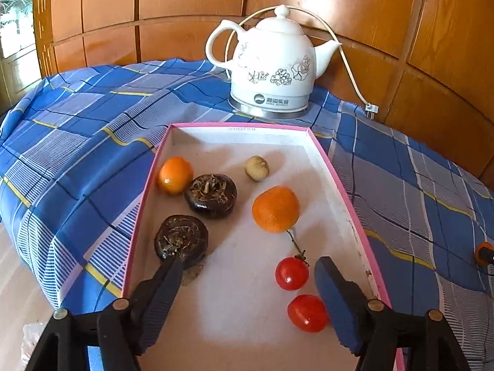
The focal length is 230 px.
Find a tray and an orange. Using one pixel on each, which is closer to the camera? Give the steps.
Tray: pixel (229, 354), depth: about 12.7 cm
Orange: pixel (276, 208), depth: about 17.9 cm
Depths: 12.7 < 17.9
Closer: tray
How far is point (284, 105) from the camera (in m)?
0.34
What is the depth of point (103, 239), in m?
0.18
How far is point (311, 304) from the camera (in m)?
0.14
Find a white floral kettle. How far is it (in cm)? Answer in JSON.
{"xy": [274, 66], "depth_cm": 29.5}
